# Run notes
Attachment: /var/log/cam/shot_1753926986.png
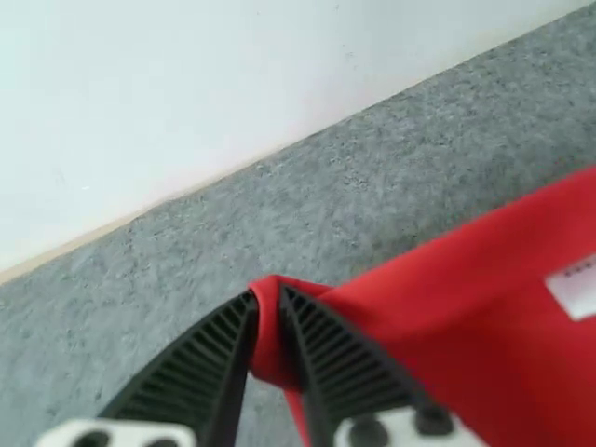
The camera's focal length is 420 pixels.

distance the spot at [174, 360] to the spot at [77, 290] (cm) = 27
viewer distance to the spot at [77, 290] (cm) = 32
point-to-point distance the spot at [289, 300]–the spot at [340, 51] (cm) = 23
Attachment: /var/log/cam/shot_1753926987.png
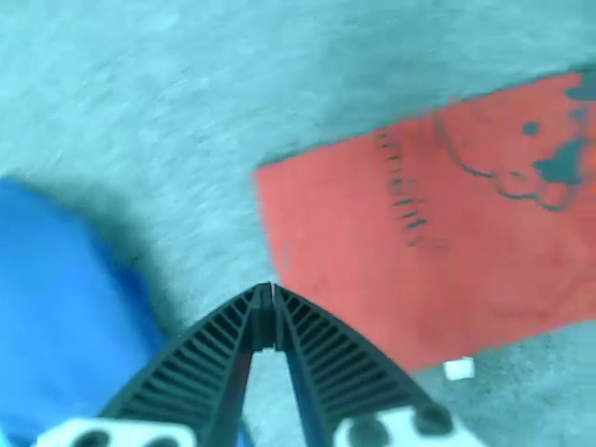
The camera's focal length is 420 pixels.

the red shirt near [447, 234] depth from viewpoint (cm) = 26
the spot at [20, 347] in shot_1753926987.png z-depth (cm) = 22
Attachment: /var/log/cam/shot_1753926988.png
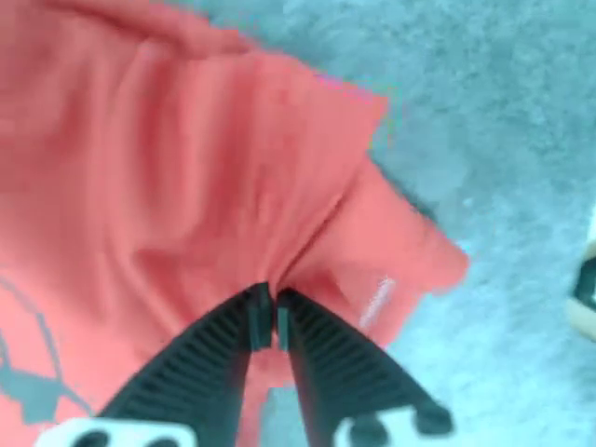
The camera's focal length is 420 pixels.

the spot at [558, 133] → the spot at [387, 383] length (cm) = 10
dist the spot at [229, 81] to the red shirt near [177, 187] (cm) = 4
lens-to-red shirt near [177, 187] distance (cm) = 14
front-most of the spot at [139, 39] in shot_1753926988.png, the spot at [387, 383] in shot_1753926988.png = spot at [387, 383] in shot_1753926988.png
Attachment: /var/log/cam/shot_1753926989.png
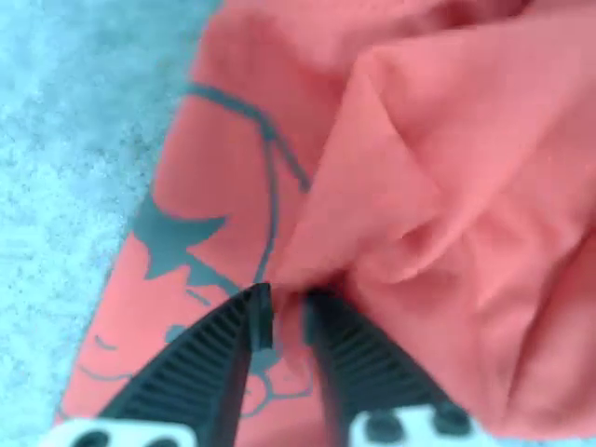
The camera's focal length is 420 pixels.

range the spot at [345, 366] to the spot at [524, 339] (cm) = 7
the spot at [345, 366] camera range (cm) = 9
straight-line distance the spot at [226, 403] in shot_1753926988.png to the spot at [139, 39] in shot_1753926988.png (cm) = 11
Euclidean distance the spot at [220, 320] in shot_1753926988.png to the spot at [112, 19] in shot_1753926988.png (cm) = 10
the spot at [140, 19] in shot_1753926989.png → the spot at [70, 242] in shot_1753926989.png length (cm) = 8
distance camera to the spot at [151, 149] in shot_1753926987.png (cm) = 28
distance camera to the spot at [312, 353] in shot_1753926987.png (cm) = 10
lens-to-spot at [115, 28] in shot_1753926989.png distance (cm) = 14
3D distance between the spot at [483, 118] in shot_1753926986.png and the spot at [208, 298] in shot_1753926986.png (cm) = 21
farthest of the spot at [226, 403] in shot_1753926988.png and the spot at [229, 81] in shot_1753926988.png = spot at [229, 81] in shot_1753926988.png
